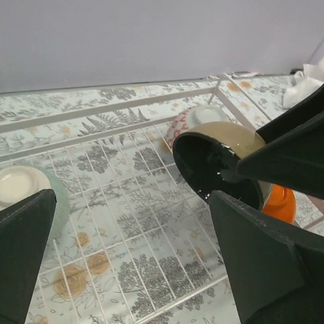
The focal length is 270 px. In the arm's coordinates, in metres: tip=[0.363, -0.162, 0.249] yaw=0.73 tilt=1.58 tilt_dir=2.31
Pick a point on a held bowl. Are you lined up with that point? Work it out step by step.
Held bowl: at (217, 169)
Spot straight below the gripper: (98, 298)
Error right in the picture ≈ 0.110 m
Error up in the picture ≈ 0.105 m
Picture right, in the arm's axes = (cos(yaw), sin(yaw)) = (cos(0.73), sin(0.73)) = (0.745, 0.667)
Picture up, in the arm's axes = (-sin(yaw), cos(yaw)) = (-0.667, 0.745)
Move = error right * picture right + error up * picture up = 0.110 * (0.745, 0.667) + 0.105 * (-0.667, 0.745) = (0.012, 0.152) m
Goal = tip + move = (0.363, -0.162) + (0.012, 0.152) = (0.375, -0.010) m
Distance to move = sqrt(0.012^2 + 0.152^2) = 0.152 m
Lined up (within 0.02 m)? 0.152 >= 0.02, so no
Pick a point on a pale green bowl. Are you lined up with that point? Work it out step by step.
Pale green bowl: at (18, 192)
Spot straight below the gripper: (98, 298)
Error right in the picture ≈ -0.100 m
Error up in the picture ≈ 0.074 m
Picture right, in the arm's axes = (cos(yaw), sin(yaw)) = (cos(0.73), sin(0.73)) = (0.745, 0.667)
Picture up, in the arm's axes = (-sin(yaw), cos(yaw)) = (-0.667, 0.745)
Move = error right * picture right + error up * picture up = -0.100 * (0.745, 0.667) + 0.074 * (-0.667, 0.745) = (-0.124, -0.012) m
Goal = tip + move = (0.363, -0.162) + (-0.124, -0.012) = (0.239, -0.174) m
Distance to move = sqrt((-0.124)^2 + (-0.012)^2) = 0.125 m
Lined up (within 0.02 m)? 0.125 >= 0.02, so no
